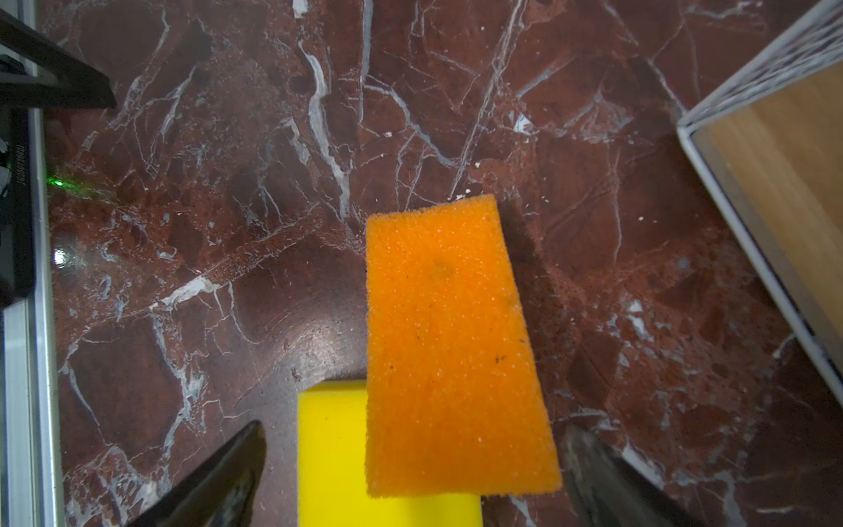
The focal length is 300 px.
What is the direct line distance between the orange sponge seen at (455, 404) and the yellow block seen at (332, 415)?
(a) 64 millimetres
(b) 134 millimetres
a
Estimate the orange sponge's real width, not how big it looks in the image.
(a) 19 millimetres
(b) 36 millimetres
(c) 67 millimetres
c
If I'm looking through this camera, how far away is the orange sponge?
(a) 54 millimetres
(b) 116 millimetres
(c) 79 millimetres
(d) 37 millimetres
b
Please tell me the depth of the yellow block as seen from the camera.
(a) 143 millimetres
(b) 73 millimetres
a
